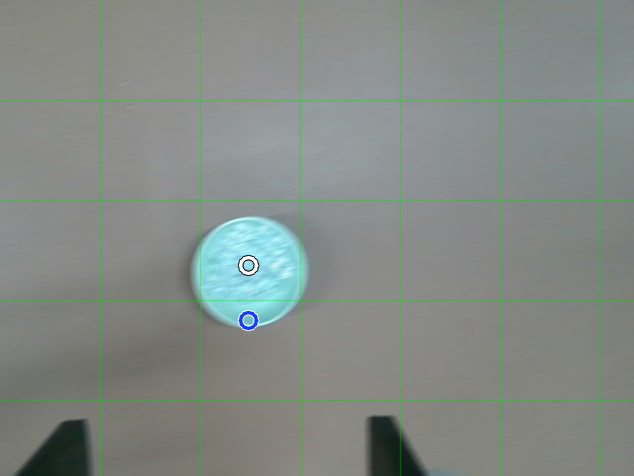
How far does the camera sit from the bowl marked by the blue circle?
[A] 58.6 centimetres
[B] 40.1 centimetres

A

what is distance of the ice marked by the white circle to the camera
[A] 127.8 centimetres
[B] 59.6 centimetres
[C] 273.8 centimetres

B

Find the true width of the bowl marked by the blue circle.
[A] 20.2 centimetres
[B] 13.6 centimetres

B

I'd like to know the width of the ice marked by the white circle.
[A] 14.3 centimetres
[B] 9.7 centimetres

B

